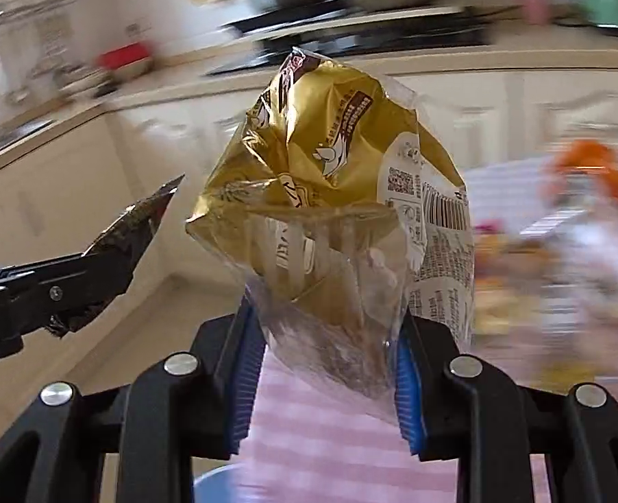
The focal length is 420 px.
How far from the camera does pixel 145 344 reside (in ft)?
4.610

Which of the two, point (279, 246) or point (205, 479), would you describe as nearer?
point (279, 246)

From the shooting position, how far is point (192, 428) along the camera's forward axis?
7.1 cm

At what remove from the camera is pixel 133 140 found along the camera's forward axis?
1271 millimetres

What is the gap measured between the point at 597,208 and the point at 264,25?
39.53 inches

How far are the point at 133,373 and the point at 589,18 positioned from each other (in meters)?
1.663

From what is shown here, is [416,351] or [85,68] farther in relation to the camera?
[85,68]

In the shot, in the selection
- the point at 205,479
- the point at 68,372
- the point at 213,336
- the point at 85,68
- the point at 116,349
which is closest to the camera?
the point at 213,336

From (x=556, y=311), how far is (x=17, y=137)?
152.5 cm

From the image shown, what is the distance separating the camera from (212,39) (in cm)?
154.7

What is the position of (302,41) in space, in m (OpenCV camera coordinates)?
(-0.020, -0.540, 1.000)

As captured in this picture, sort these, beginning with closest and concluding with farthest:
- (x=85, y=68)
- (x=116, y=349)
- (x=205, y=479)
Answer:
(x=205, y=479), (x=116, y=349), (x=85, y=68)

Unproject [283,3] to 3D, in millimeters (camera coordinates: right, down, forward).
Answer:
(-77, -677, 1020)

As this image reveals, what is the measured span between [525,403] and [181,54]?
1915 mm

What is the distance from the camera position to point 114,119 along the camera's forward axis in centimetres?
124.8

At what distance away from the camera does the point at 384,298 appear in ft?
0.319

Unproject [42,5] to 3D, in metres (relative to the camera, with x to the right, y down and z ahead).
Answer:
(-1.200, -1.011, 1.344)

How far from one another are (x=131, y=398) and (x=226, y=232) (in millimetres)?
48

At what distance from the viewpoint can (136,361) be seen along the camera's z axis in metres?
1.342

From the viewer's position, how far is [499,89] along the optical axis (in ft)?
2.326

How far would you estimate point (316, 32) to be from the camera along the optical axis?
953 mm

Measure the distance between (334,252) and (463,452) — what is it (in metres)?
0.053

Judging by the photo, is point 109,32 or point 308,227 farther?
point 109,32
